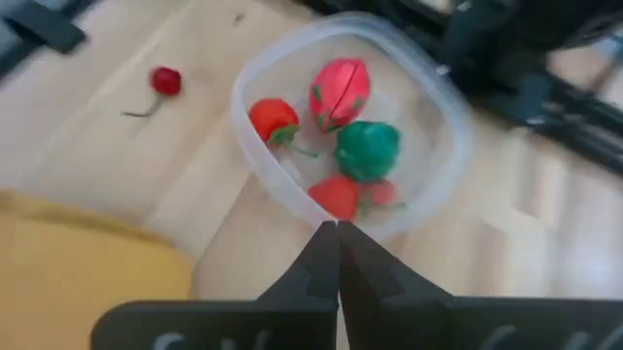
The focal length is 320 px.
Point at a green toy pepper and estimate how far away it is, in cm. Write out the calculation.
Pixel: (368, 139)
Endpoints: (363, 182), (369, 121)
Size in pixels = sqrt((369 - 363)^2 + (182 - 121)^2) = 61 px
Real size ≈ 4.7 cm
Distance = focal length * real size / size in pixels = 320 * 4.7 / 61 = 24.7 cm
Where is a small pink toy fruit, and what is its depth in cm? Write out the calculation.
Pixel: (341, 86)
Endpoints: (326, 64), (353, 118)
Size in pixels = sqrt((353 - 326)^2 + (118 - 64)^2) = 60 px
Real size ≈ 4.9 cm
Distance = focal length * real size / size in pixels = 320 * 4.9 / 60 = 26.1 cm
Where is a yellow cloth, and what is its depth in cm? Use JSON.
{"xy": [85, 263], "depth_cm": 18.3}
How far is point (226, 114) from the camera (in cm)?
27.0
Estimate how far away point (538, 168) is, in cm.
32.8
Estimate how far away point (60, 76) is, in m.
0.250
